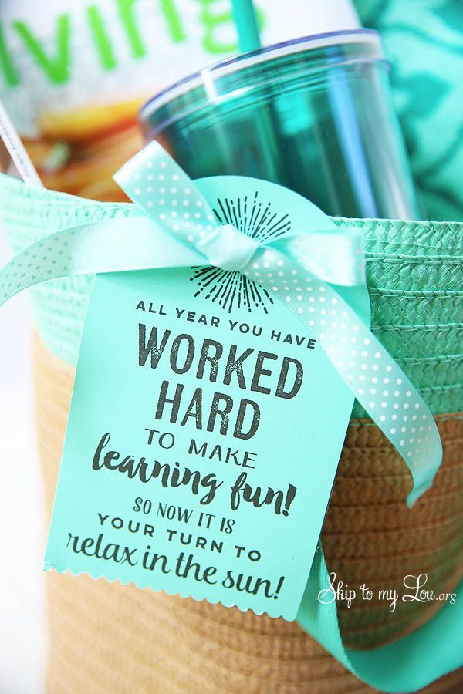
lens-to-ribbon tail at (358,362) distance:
35 cm
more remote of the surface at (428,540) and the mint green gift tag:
the surface at (428,540)
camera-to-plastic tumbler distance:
41 cm
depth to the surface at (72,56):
47 cm
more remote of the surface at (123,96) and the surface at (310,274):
the surface at (123,96)
